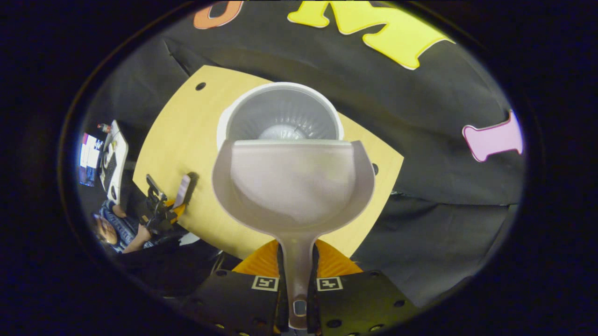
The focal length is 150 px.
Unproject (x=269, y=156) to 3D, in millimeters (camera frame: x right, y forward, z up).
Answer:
(-40, 192, 23)

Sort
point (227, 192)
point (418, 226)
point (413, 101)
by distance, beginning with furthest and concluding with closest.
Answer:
point (418, 226) → point (413, 101) → point (227, 192)

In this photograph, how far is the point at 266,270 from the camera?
0.268 feet

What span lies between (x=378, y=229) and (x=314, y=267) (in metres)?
0.986

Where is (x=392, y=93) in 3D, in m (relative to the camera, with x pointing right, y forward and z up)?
(0.248, 0.291, 0.240)

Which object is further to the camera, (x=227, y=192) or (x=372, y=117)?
(x=372, y=117)

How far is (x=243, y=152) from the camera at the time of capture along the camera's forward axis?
190mm

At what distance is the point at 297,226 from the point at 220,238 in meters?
0.477

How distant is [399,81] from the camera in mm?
235

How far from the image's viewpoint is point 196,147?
0.446 meters

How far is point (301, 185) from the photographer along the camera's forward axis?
0.600 ft

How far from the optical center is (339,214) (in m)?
0.169

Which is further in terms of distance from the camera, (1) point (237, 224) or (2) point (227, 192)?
(1) point (237, 224)

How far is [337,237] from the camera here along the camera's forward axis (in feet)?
1.710

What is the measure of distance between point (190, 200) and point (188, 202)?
1.9cm

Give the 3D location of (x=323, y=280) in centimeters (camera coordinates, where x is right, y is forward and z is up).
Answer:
(1.4, 6.7, -7.5)

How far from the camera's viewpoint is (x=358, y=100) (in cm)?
40.8

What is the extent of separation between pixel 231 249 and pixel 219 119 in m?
0.559

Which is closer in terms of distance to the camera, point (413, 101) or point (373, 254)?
point (413, 101)

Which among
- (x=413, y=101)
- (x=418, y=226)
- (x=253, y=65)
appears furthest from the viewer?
(x=418, y=226)

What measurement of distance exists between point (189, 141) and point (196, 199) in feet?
0.808

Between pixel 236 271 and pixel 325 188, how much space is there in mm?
143

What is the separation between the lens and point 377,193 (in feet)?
1.783
